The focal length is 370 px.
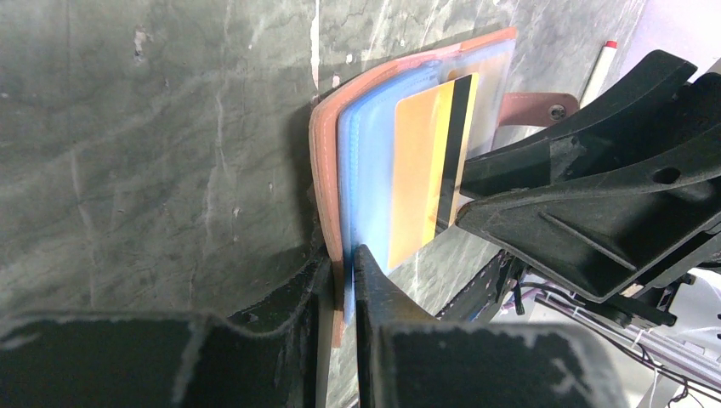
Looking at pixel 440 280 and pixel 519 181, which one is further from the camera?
pixel 440 280

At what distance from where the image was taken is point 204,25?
8.3 centimetres

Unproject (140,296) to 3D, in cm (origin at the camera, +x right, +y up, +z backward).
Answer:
(-5.8, -2.4, -9.7)

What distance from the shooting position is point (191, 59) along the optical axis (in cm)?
8.4

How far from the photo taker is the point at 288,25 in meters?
0.10

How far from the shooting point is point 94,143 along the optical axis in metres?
0.08

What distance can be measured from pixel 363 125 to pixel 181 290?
2.97 inches

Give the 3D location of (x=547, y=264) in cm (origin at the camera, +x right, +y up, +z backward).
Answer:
(8.9, -2.8, -17.3)

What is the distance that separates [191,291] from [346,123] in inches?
2.73

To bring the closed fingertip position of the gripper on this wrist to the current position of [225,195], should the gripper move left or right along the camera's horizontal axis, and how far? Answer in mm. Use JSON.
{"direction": "left", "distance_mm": 32}

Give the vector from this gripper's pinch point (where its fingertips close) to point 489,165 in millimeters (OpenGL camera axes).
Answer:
(73, 39, -41)

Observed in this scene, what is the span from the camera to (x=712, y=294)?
1.155 ft

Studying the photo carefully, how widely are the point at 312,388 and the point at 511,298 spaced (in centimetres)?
51.5

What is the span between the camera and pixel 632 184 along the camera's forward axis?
0.14 metres

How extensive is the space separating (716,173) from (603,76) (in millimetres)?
324

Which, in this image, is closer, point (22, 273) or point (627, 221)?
point (22, 273)

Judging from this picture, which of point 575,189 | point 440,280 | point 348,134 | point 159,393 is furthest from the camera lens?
point 440,280

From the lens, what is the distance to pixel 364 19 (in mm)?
119

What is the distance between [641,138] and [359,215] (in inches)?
5.86

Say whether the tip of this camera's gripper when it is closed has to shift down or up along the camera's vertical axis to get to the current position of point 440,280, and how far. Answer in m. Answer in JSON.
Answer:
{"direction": "down", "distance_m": 0.039}

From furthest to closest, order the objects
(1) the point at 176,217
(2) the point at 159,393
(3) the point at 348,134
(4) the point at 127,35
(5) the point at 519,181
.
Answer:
1. (5) the point at 519,181
2. (3) the point at 348,134
3. (1) the point at 176,217
4. (4) the point at 127,35
5. (2) the point at 159,393

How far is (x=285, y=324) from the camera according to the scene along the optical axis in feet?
0.23

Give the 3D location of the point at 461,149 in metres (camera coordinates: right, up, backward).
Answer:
(0.052, 0.029, -0.188)

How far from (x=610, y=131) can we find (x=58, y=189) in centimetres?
21.4

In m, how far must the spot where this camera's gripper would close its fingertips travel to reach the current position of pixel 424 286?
0.12

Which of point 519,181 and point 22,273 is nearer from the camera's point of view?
point 22,273

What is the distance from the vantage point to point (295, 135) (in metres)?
0.12
